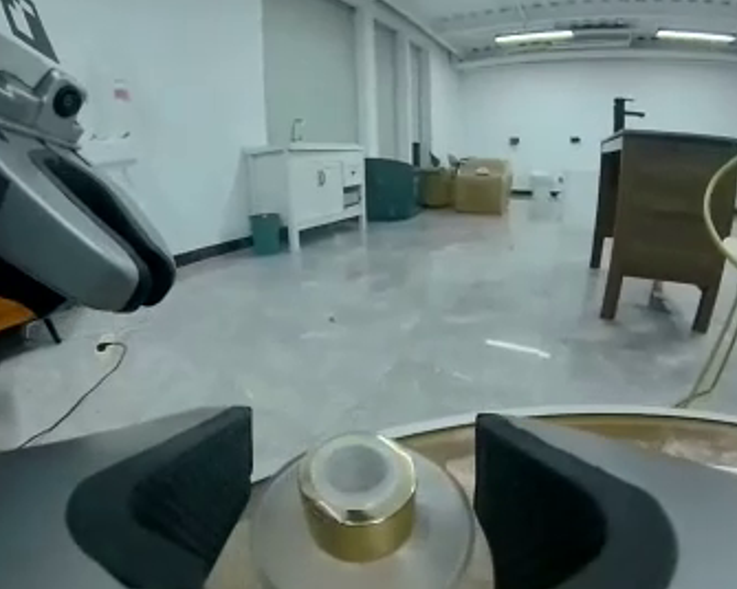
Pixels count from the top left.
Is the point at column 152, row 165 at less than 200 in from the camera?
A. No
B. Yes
B
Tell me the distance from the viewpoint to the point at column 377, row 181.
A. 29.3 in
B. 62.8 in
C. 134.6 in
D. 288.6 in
C
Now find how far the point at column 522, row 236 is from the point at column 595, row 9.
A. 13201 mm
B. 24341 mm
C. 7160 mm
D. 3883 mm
D
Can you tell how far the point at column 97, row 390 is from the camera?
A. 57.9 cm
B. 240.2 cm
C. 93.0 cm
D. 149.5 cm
C
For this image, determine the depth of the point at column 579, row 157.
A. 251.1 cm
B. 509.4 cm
B
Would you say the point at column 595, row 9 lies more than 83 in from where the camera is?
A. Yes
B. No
A
